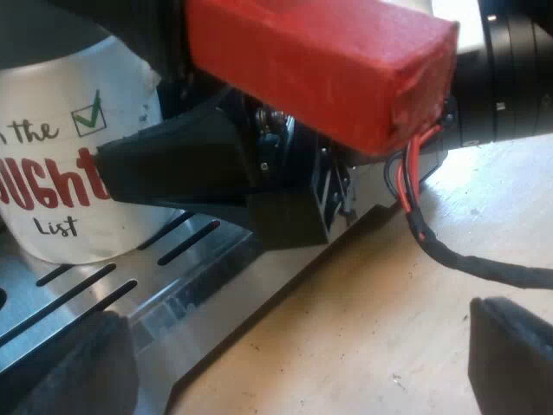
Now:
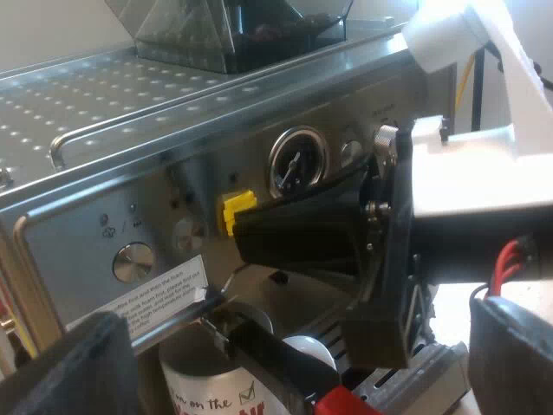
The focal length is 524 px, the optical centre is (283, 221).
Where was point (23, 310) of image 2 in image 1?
out of view
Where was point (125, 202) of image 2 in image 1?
out of view
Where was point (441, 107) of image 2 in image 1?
out of view
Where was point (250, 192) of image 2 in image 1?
out of view
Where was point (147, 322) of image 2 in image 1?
out of view
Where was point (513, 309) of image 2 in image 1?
on the gripper
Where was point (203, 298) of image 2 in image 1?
out of view
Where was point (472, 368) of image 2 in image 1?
on the gripper
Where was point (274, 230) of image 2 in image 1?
out of view
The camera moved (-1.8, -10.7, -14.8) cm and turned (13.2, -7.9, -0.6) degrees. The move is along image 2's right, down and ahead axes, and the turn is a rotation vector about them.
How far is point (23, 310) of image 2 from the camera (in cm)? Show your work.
Same point in image 1: out of view, so can't triangulate
Depth ≈ 21.1 cm
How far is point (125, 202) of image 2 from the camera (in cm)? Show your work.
Same point in image 1: out of view, so can't triangulate
Depth ≈ 22.9 cm
